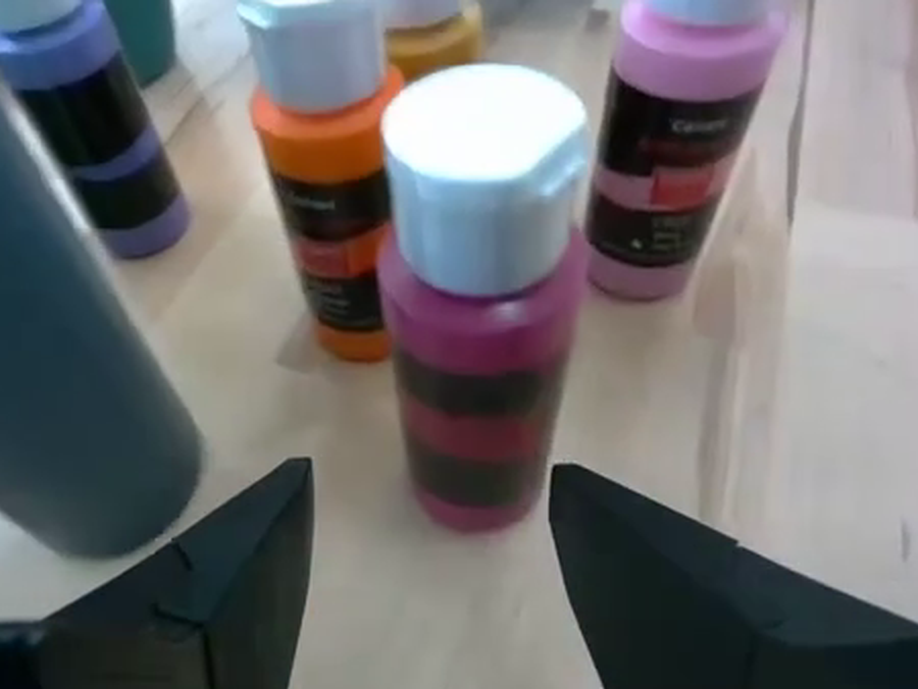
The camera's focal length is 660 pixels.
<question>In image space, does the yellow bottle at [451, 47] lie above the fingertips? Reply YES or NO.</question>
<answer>YES.</answer>
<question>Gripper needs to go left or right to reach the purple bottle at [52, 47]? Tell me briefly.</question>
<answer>The purple bottle at [52, 47]? left.</answer>
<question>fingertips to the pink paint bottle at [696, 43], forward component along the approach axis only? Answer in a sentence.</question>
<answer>It's 52 millimeters.</answer>
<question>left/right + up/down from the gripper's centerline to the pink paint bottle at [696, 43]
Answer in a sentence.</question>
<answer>It needs 56 millimeters to the right and 73 millimeters up.</answer>
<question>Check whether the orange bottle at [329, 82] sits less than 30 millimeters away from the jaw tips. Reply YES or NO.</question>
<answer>NO</answer>
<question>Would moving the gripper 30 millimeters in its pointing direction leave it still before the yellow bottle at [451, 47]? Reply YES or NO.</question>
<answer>YES</answer>
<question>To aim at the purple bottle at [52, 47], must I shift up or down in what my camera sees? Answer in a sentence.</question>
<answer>The gripper should go up.</answer>
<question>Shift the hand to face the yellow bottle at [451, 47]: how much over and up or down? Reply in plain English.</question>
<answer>7 millimeters to the right and 74 millimeters up in the tool frame.</answer>
